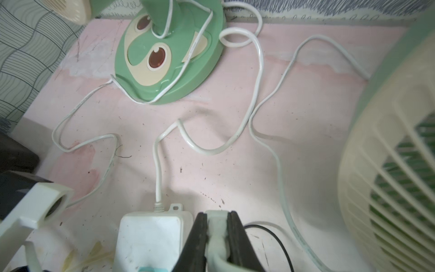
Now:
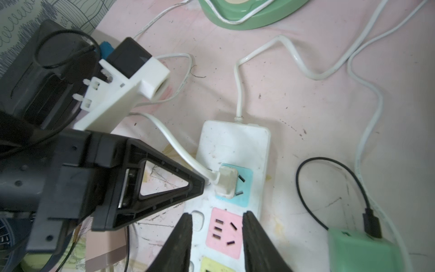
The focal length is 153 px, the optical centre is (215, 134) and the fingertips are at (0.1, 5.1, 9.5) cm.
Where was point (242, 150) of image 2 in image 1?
[157, 247]
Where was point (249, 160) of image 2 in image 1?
[164, 258]
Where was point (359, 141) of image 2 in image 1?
[273, 202]
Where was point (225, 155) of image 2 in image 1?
[141, 256]
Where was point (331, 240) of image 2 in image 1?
out of view
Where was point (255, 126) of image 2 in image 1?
[168, 215]
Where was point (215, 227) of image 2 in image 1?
out of view
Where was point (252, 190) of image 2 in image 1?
out of view
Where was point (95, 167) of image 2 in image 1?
out of view
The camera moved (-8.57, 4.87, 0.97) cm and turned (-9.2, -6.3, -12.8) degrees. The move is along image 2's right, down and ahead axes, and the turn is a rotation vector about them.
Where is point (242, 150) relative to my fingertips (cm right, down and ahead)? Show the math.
Match in image 1: (157, 247)
Lens distortion: small
With the camera's turn undone = (157, 247) rotated by (9.2, 6.3, 12.8) degrees = (162, 198)
Shift in x = 162 − 242 = -80 px
Pixels from centre = 162 − 215 = -53 px
Depth = (focal length × move right − pixels from centre × move ahead) / shift = (153 × (-8.57) − (-53) × 0.97) / (-80) = (-1311.21 − (-51.41)) / (-80) = -1259.8 / (-80) = 15.7 cm
Right of the camera ≈ 2.8 cm
Down from the camera ≈ 1.5 cm
From the fingertips = (right, down, depth) − fingertips = (2.8, 1.5, 15.7) − (0.1, 5.1, 9.5) = (2.7, -3.6, 6.2) cm
Is that point where the fingertips would close? no
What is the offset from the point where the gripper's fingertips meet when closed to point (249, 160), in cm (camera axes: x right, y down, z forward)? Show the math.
Match in image 1: (164, 258)
Lens distortion: small
With the camera's turn undone = (164, 258) rotated by (9.2, 6.3, 12.8) degrees = (166, 208)
Shift in x = 166 − 249 = -83 px
Pixels from centre = 166 − 215 = -49 px
Depth = (focal length × move right − pixels from centre × move ahead) / shift = (153 × (-8.57) − (-49) × 0.97) / (-83) = (-1311.21 − (-47.53)) / (-83) = -1263.68 / (-83) = 15.2 cm
Right of the camera ≈ 3.4 cm
Down from the camera ≈ 2.4 cm
From the fingertips = (right, down, depth) − fingertips = (3.4, 2.4, 15.2) − (0.1, 5.1, 9.5) = (3.3, -2.7, 5.7) cm
Is that point where the fingertips would close? no
